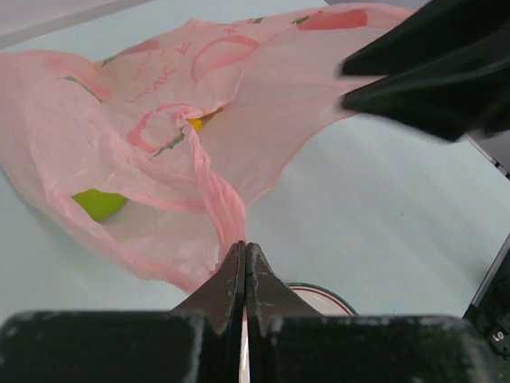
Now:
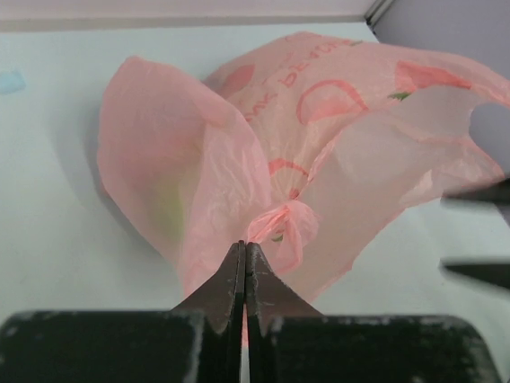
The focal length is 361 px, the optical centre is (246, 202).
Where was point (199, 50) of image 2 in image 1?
[101, 42]
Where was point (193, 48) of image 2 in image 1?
[94, 41]
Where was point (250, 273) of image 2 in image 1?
on the gripper
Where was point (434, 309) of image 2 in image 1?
[392, 239]
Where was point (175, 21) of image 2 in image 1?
[68, 16]
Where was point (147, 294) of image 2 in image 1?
[98, 301]
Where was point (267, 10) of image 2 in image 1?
out of view
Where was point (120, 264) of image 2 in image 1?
[66, 280]
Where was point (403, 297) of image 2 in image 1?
[359, 235]
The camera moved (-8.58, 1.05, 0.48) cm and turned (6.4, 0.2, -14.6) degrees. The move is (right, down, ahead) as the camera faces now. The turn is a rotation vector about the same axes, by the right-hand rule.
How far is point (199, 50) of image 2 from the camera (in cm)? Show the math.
Match in image 1: (101, 42)
Lens distortion: small
Corrected for the turn = (101, 42) rotated by (-6.4, -0.2, 14.6) degrees = (144, 58)
Disparity in x = 144 - 199 = -55 px
Pixels from centre = 144 - 246 = -102 px
Depth = (focal length * move right - pixels from centre * move ahead) / disparity = (361 * (-8.58) - (-102) * 0.48) / (-55) = (-3097.38 - (-48.96)) / (-55) = -3048.42 / (-55) = 55.4 cm
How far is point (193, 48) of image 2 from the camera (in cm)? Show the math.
Match in image 1: (94, 41)
Lens distortion: small
Corrected for the turn = (94, 41) rotated by (-6.4, -0.2, 14.6) degrees = (138, 56)
Disparity in x = 138 - 193 = -55 px
Pixels from centre = 138 - 246 = -108 px
Depth = (focal length * move right - pixels from centre * move ahead) / disparity = (361 * (-8.58) - (-108) * 0.48) / (-55) = (-3097.38 - (-51.84)) / (-55) = -3045.54 / (-55) = 55.4 cm
